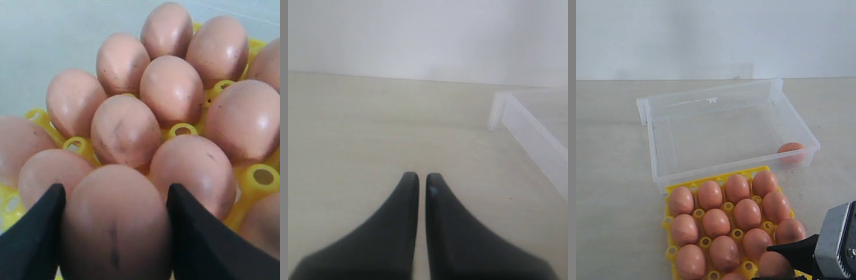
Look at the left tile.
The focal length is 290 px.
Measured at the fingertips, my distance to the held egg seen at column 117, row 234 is 0.038 meters.
